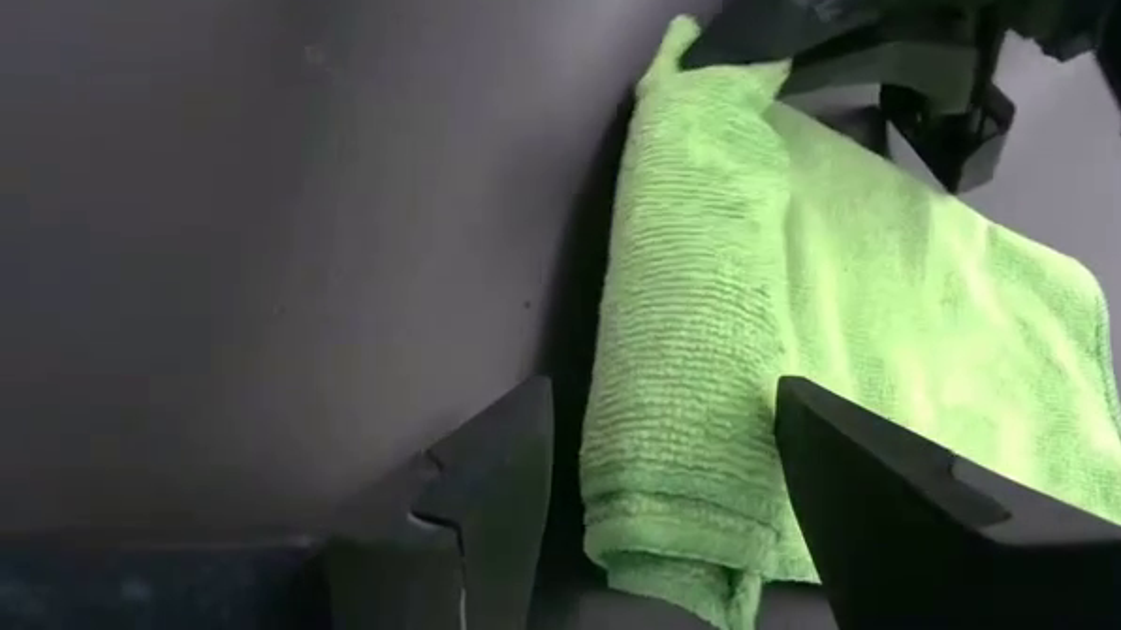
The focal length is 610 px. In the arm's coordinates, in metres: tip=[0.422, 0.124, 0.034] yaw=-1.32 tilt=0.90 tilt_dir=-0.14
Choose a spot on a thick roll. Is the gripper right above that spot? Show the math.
Thick roll: at (679, 330)
Where the gripper would land: (644, 406)
Error right in the picture ≈ 0.007 m
Error up in the picture ≈ 0.016 m
Picture right, in the arm's axes = (cos(yaw), sin(yaw)) = (cos(-1.32), sin(-1.32)) = (0.248, -0.969)
Picture up, in the arm's axes = (-sin(yaw), cos(yaw)) = (0.969, 0.248)
Move = error right × picture right + error up × picture up = 0.007 × (0.248, -0.969) + 0.016 × (0.969, 0.248) = (0.017, -0.003) m
Goal = tip + move = (0.422, 0.124) + (0.017, -0.003) = (0.439, 0.121) m
Distance to move = √(0.017² + (-0.003)²) = 0.017 m
Lined up (within 0.02 m)? 0.017 < 0.02, so yes
